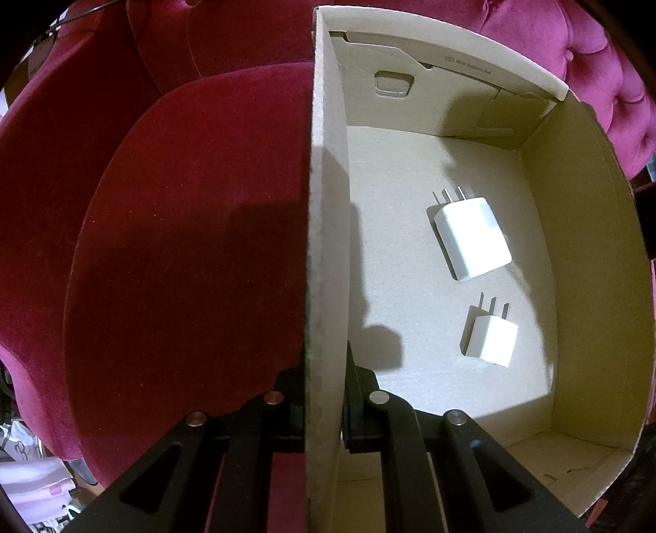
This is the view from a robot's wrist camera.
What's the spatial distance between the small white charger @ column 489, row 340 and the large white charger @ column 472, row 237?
6.6 cm.
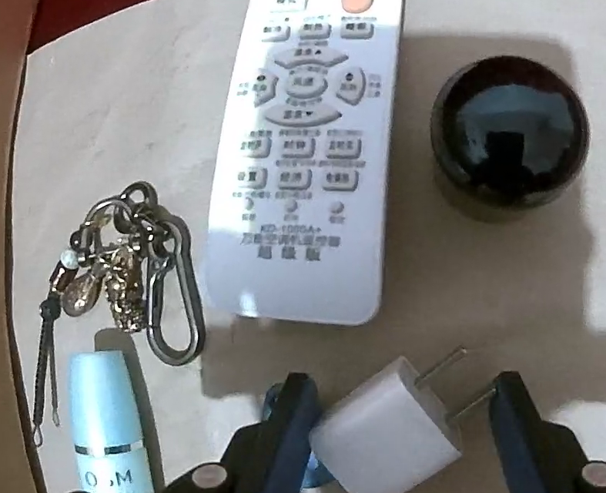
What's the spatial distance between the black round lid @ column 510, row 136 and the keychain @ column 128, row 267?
12.3 cm.
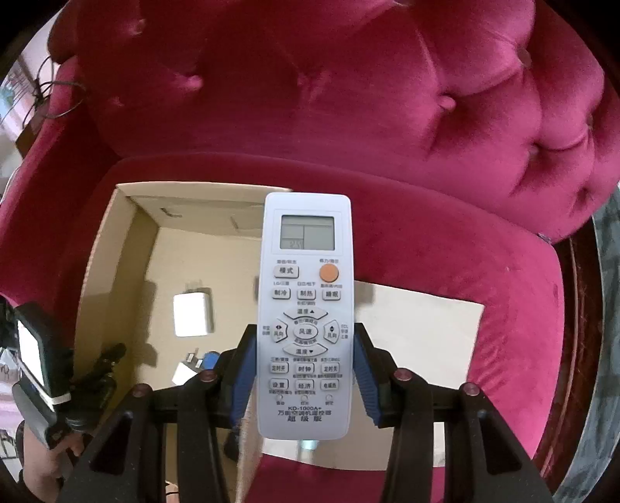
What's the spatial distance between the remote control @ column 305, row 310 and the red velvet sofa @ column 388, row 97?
27.3 cm.
